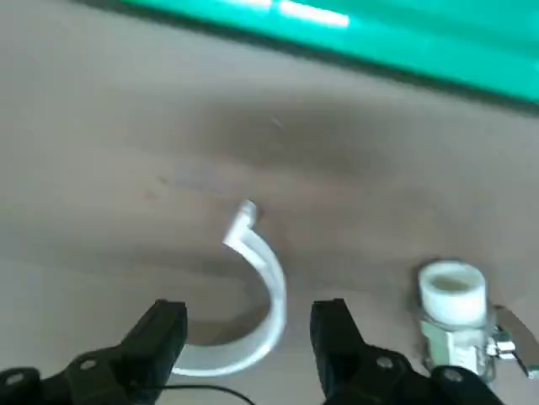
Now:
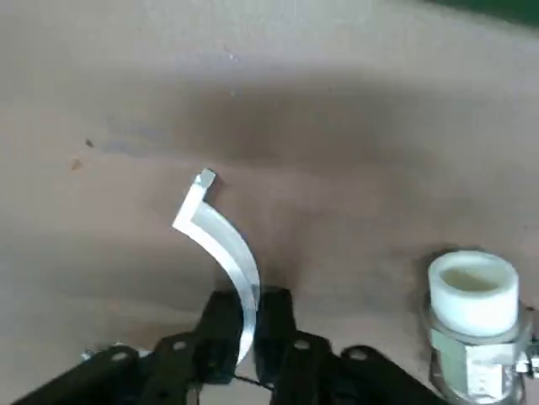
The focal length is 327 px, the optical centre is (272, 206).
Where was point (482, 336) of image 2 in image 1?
[459, 324]
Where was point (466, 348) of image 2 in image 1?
[448, 334]
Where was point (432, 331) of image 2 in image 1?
[422, 322]
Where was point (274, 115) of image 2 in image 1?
[303, 161]
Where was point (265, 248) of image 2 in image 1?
[292, 260]
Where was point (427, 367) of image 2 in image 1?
[420, 355]
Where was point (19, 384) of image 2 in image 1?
hidden
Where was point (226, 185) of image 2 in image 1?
[262, 212]
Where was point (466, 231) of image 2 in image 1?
[448, 245]
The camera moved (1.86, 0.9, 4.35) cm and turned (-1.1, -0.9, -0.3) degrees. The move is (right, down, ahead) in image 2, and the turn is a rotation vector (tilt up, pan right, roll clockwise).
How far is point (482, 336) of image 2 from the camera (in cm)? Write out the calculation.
Same point in image 1: (459, 324)
Lens distortion: small
Corrected for the turn = (459, 324) rotated by (1.1, 0.9, 0.3) degrees = (464, 319)
Disparity in x = 464 - 482 = -18 px
Pixels from centre = 464 - 272 = 192 px
Depth = (focal length * move right - pixels from centre * move ahead) / disparity = (327 * 1.86 - 192 * 4.35) / (-18) = (608.22 - 835.2) / (-18) = -226.98 / (-18) = 12.6 cm
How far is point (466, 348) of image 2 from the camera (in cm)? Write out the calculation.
Same point in image 1: (448, 334)
Lens distortion: small
Corrected for the turn = (448, 334) rotated by (1.1, 0.9, 0.3) degrees = (453, 329)
Disparity in y = 329 - 348 = -19 px
Pixels from centre = 329 - 206 = 123 px
Depth = (focal length * move down - pixels from centre * move ahead) / disparity = (327 * 0.9 - 123 * 4.35) / (-19) = (294.3 - 535.05) / (-19) = -240.75 / (-19) = 12.7 cm
